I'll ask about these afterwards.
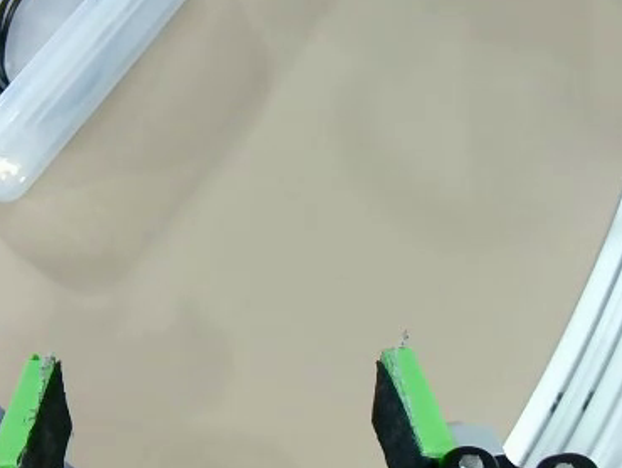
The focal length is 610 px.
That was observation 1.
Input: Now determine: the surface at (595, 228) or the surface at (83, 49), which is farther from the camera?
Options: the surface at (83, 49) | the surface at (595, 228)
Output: the surface at (595, 228)
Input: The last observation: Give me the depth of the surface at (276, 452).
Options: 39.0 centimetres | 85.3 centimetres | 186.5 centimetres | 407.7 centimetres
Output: 39.0 centimetres
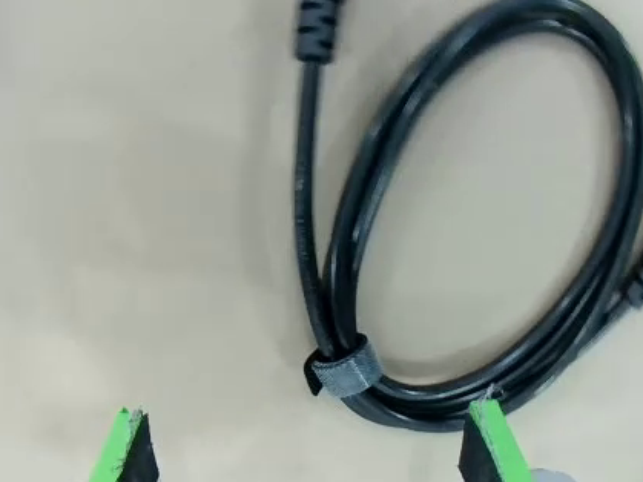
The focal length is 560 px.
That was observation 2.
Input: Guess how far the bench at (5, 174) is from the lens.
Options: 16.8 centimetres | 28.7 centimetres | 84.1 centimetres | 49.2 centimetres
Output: 16.8 centimetres
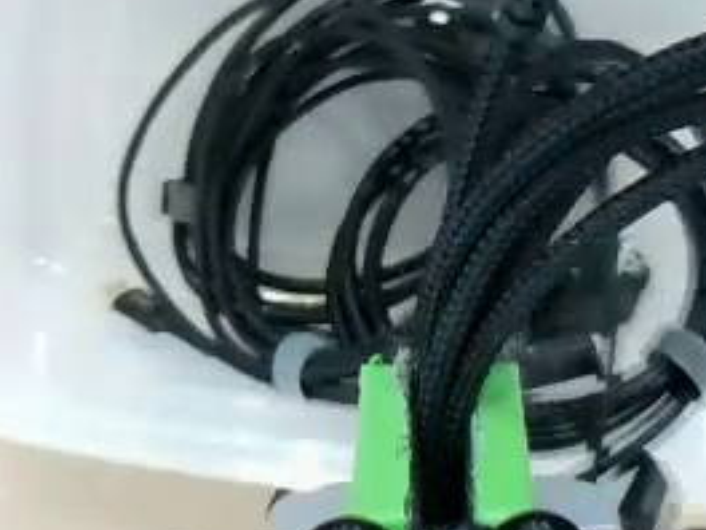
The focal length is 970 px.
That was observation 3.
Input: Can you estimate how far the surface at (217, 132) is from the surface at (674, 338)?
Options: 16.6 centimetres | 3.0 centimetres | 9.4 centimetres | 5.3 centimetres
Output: 16.6 centimetres
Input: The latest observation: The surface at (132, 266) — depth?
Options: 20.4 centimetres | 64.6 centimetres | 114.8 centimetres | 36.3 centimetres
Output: 36.3 centimetres
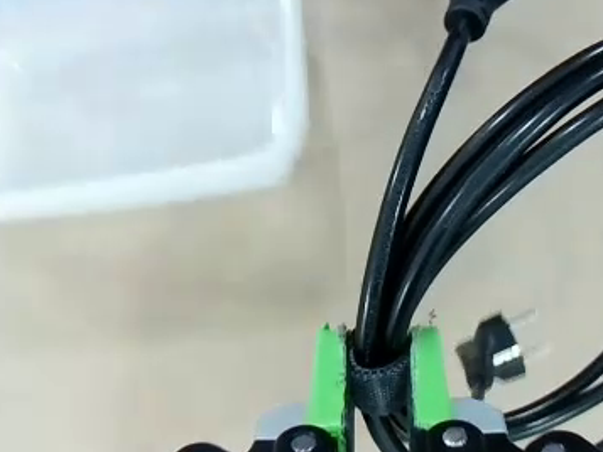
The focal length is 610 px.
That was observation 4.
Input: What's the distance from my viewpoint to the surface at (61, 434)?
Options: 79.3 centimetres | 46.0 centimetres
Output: 46.0 centimetres
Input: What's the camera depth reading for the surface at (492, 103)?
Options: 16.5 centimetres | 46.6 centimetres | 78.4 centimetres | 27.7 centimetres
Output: 46.6 centimetres
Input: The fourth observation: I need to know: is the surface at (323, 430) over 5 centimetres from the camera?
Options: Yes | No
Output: Yes
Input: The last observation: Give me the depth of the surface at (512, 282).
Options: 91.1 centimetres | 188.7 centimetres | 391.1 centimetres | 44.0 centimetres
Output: 44.0 centimetres
